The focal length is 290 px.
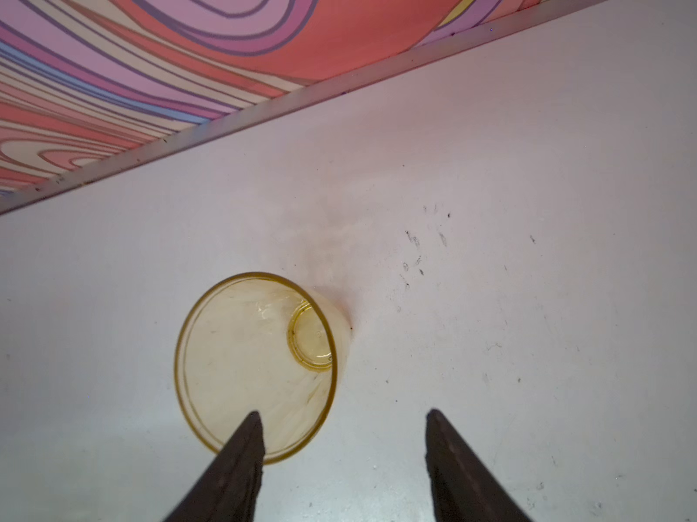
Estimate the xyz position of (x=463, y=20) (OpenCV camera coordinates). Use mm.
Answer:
(116, -228, 299)

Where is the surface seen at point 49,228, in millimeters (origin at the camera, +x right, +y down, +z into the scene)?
(-358, -37, 336)

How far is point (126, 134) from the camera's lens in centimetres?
33.1

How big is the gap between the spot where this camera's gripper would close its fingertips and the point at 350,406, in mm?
184

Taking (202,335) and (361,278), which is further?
(361,278)

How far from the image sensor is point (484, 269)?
261 millimetres

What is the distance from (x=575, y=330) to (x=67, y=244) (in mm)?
525

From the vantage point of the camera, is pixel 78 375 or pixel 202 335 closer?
pixel 202 335

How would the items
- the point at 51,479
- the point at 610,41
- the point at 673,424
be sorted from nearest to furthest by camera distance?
1. the point at 673,424
2. the point at 610,41
3. the point at 51,479

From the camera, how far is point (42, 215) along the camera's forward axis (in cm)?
34.0

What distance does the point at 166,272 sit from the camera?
1.004ft

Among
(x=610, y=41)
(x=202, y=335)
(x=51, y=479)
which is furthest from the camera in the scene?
(x=51, y=479)

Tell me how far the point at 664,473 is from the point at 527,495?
9.7 cm

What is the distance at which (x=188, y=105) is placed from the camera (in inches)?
12.44

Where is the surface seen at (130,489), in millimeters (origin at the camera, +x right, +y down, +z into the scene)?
(-217, 214, 284)

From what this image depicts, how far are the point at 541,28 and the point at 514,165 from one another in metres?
0.13

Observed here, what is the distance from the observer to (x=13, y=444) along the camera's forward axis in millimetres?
309

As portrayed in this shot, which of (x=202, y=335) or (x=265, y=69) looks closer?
(x=202, y=335)

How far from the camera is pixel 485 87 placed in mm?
281

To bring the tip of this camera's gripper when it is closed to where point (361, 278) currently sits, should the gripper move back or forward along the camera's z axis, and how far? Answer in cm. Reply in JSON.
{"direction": "forward", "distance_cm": 18.2}

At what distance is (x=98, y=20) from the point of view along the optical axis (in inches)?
8.80

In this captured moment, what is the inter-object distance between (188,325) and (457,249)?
219 millimetres

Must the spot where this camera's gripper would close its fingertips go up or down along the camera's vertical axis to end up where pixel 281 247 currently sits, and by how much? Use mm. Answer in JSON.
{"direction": "up", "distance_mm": 62}

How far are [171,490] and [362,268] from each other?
273 mm

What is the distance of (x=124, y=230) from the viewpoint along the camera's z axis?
1.050ft

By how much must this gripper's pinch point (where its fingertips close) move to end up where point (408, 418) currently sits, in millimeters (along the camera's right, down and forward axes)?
(56, 78, 161)

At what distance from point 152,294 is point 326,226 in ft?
0.65
